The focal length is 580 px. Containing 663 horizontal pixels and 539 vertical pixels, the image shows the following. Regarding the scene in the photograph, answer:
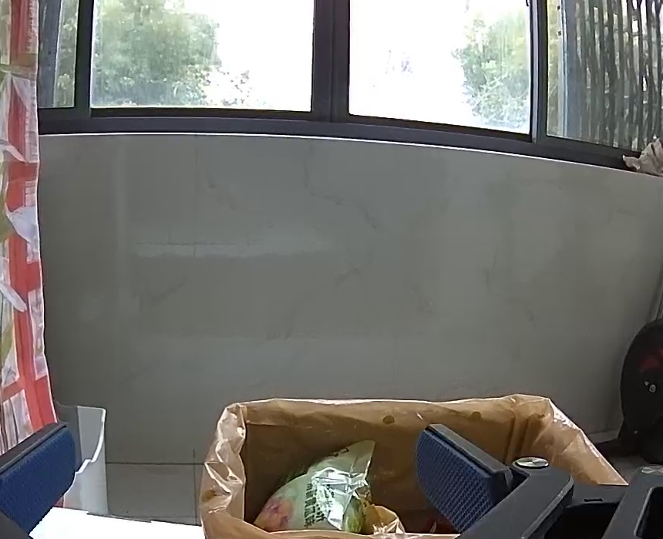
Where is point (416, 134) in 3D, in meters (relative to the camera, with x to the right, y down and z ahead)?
(0.268, -0.412, 1.736)

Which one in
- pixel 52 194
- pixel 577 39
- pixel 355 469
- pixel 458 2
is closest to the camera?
pixel 355 469

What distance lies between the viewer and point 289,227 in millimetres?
1588

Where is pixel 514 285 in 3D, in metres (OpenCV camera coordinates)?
(0.591, 0.047, 1.796)

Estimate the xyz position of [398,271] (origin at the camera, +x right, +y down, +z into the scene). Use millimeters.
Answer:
(196, 4, 1689)

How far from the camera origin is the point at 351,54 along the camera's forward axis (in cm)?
168.7

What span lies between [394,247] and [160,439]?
0.894 metres

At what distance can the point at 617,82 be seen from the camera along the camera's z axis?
1.986 m

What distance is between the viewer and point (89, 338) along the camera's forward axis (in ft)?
4.955

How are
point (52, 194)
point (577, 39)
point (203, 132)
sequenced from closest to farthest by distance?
point (52, 194) → point (203, 132) → point (577, 39)

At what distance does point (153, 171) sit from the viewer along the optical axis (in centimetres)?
147.3

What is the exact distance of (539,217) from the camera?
1772 mm

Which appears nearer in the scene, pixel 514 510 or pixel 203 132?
pixel 514 510

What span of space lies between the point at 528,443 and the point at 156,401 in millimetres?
1311

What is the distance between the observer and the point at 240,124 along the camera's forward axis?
5.222 ft

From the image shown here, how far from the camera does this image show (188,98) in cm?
159.2

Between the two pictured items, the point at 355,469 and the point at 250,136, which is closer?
the point at 355,469

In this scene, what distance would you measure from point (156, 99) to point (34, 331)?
0.966m

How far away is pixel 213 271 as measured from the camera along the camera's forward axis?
1562 millimetres

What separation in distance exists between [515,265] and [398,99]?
0.635m

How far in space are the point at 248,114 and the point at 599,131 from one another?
4.262 ft

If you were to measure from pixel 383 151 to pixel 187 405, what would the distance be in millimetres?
924

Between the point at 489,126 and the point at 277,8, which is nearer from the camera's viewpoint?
the point at 277,8
